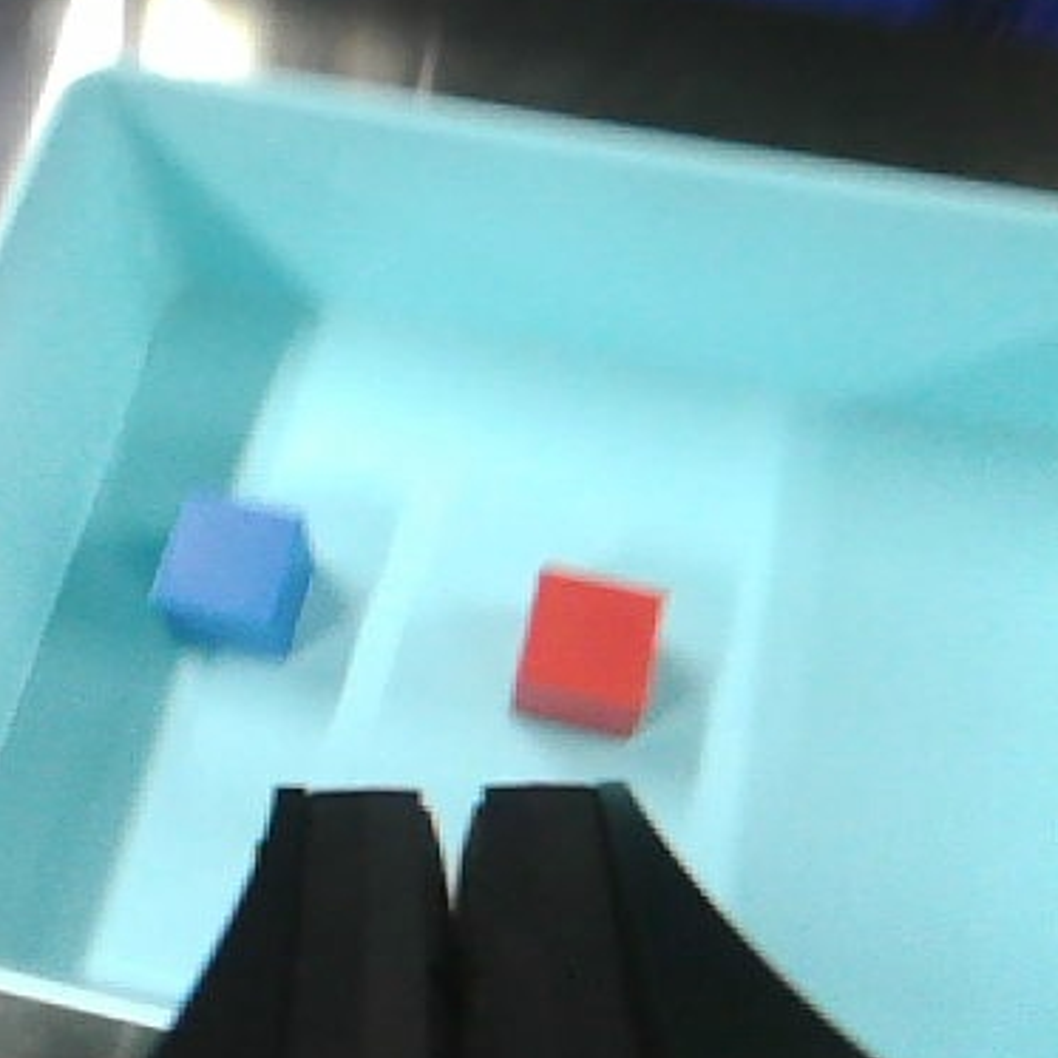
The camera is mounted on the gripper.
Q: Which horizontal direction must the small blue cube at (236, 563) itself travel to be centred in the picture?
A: right
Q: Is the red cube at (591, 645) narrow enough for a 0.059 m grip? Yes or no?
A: yes
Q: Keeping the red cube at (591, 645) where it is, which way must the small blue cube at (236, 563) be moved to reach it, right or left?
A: right
